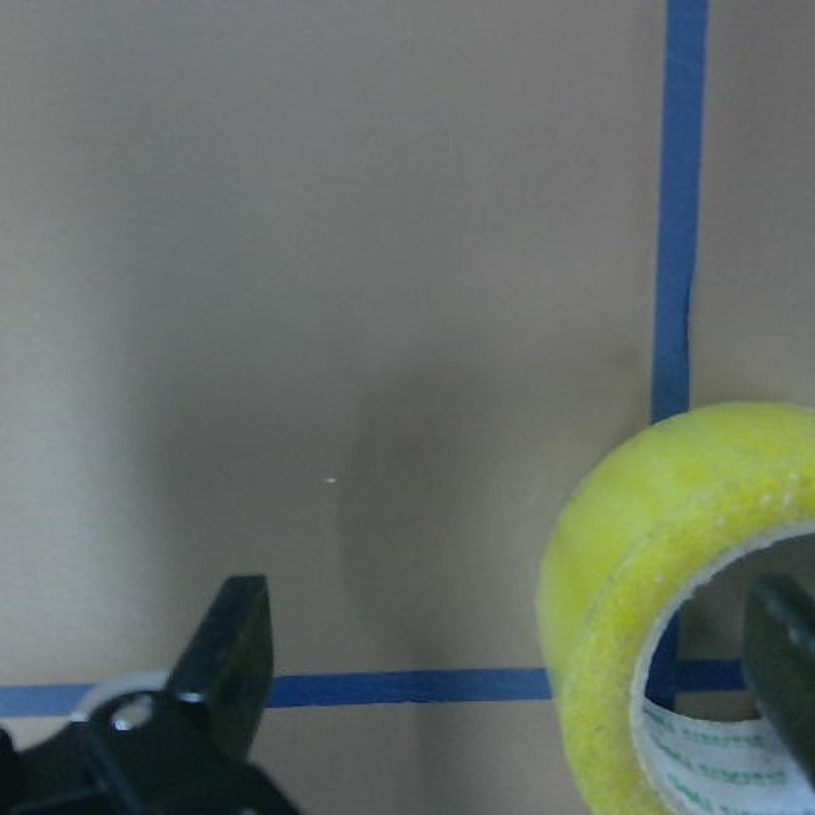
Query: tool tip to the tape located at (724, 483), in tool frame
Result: right: 5 cm / up: 2 cm / forward: 1 cm
